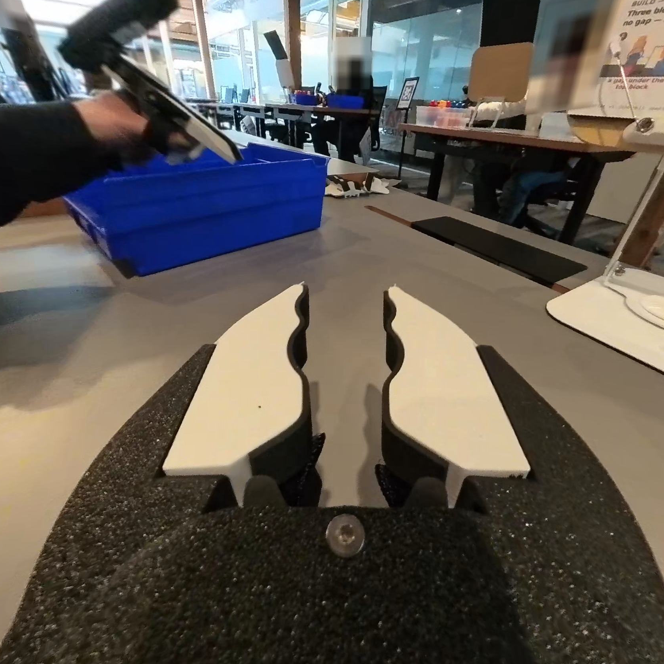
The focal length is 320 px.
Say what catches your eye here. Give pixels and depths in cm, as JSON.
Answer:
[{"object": "bin", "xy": [213, 211], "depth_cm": 36.8}]

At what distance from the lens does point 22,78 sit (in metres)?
2.298

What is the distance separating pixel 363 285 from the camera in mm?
355

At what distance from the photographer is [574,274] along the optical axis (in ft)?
1.296

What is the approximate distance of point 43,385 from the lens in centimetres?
22.8

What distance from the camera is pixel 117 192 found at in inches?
11.61

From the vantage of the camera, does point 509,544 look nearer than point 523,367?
Yes

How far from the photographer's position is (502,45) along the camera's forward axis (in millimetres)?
1458

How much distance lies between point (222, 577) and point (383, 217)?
582 mm

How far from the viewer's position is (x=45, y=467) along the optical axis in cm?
18.1

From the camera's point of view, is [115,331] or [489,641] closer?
[489,641]

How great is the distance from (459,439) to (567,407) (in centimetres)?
20.8

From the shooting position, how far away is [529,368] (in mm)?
251

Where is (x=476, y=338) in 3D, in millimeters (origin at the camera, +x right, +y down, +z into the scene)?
(129, 5, 281)

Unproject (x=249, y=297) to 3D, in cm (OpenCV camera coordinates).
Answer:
(-8.3, -3.7, 32.8)

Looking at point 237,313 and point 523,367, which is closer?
point 523,367

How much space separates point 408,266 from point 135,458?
376 mm

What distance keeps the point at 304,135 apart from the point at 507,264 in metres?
4.375
